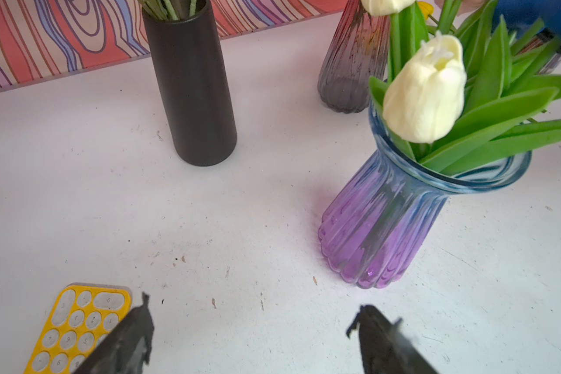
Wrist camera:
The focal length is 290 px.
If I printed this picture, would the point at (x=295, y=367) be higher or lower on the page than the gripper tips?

Lower.

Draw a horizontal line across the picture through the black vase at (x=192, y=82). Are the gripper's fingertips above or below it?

Below.

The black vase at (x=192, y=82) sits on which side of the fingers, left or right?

left

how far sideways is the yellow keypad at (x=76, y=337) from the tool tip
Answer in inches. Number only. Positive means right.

-7.4

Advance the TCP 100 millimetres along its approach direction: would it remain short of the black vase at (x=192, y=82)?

Yes.

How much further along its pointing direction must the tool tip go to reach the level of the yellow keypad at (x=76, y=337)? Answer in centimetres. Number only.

13.8

